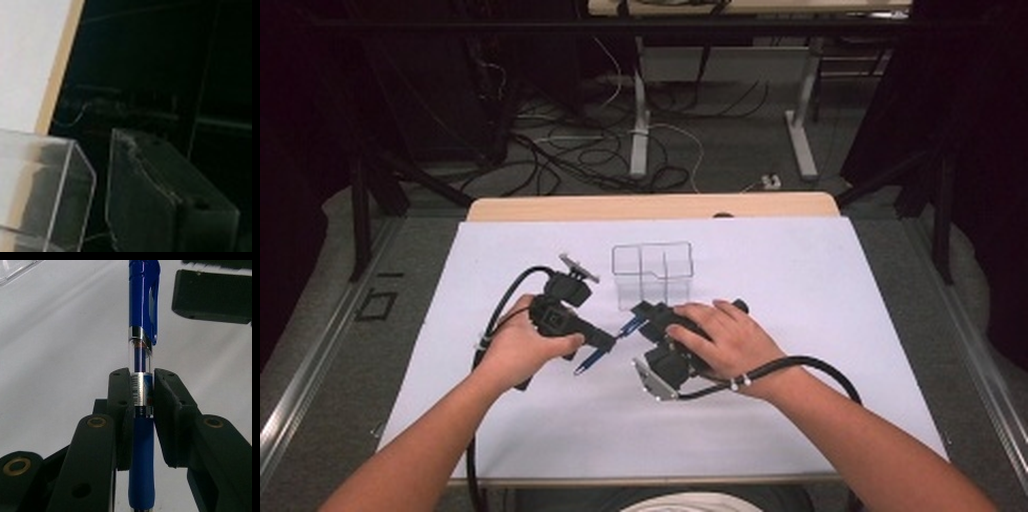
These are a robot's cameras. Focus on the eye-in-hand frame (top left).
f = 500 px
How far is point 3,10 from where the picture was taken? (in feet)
about 1.2 feet
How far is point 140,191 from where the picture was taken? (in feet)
about 0.3 feet
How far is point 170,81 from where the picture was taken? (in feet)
about 5.9 feet
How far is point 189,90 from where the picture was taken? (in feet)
about 5.9 feet
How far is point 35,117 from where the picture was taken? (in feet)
about 1.5 feet
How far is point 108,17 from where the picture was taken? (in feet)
about 6.1 feet
